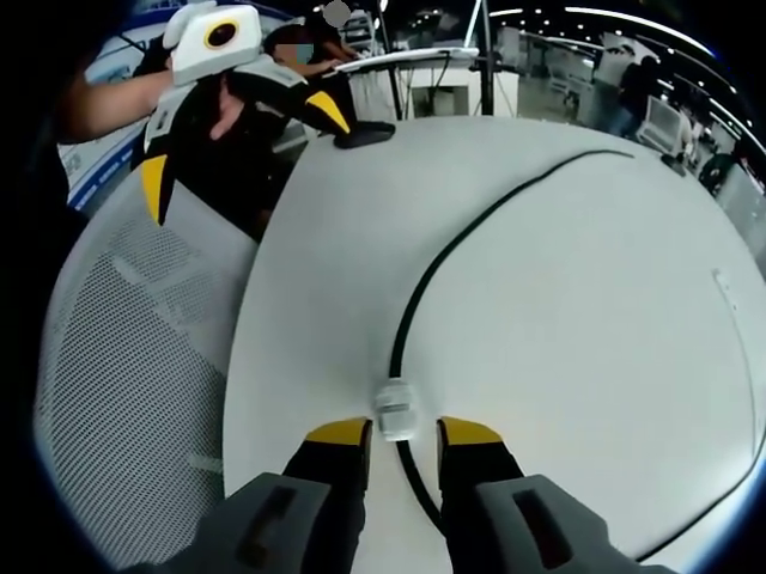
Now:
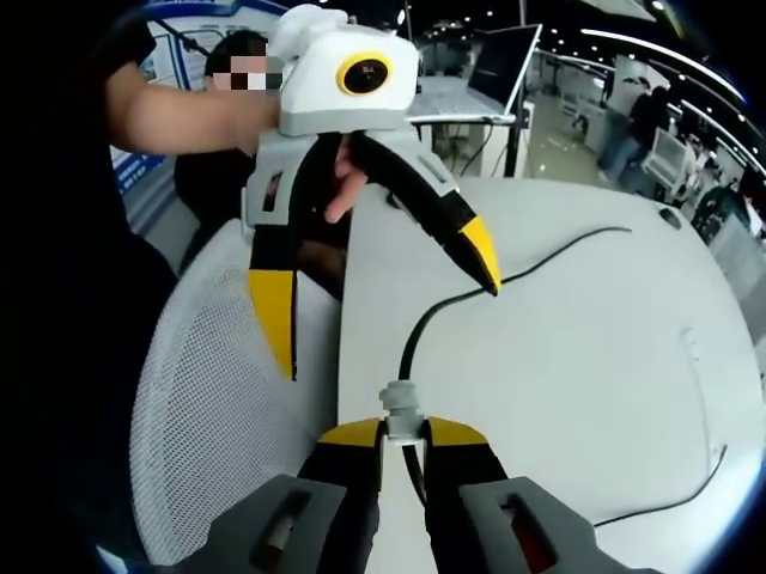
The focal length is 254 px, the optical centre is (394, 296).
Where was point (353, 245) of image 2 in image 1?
[287, 191]
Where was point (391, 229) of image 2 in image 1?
[335, 168]
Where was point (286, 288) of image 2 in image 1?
moved
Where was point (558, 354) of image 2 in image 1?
[560, 290]
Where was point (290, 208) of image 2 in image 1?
moved
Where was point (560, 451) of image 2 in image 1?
[578, 450]
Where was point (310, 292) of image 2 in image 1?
[228, 238]
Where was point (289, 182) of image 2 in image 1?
moved
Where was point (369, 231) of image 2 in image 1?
[309, 175]
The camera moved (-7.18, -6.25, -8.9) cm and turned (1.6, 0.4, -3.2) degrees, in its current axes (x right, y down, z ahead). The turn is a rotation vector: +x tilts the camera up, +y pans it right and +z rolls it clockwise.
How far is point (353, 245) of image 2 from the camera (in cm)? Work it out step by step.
Same point in image 1: (287, 191)
Lens distortion: too large to triangulate
Depth ~ 39.5 cm
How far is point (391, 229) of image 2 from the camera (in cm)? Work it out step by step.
Same point in image 1: (335, 168)
Lens distortion: too large to triangulate
Depth ~ 41.0 cm
